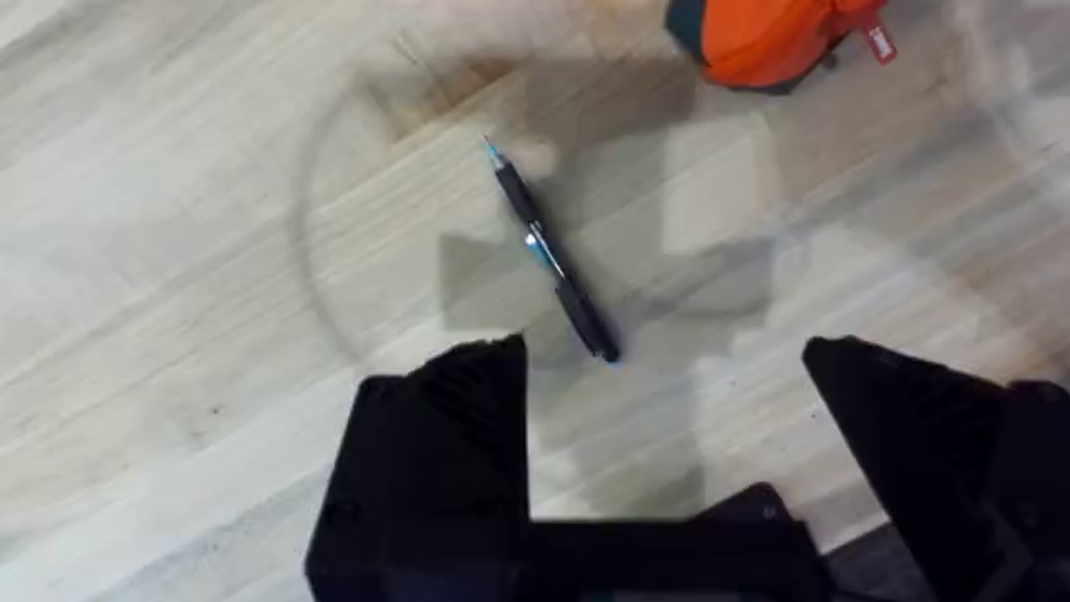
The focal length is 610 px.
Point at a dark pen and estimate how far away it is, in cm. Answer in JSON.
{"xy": [585, 316], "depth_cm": 35.2}
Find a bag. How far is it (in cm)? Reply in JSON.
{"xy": [759, 42], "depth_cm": 26.4}
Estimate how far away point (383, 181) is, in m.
0.33
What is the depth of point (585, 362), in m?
0.36
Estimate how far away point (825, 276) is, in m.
0.35
